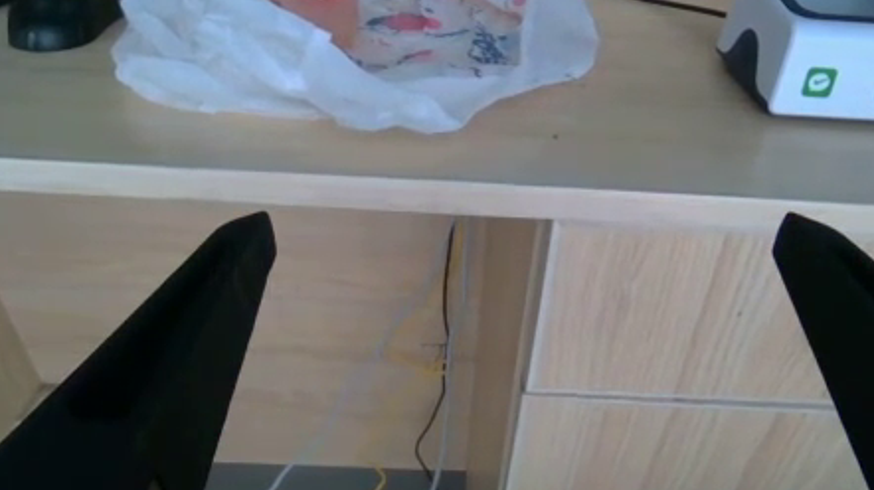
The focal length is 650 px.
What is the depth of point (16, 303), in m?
1.020
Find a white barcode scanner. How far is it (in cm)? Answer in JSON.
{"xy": [831, 48], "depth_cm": 38.0}
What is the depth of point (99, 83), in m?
0.389
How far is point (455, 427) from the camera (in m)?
1.160
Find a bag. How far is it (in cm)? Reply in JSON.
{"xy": [475, 18], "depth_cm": 49.3}
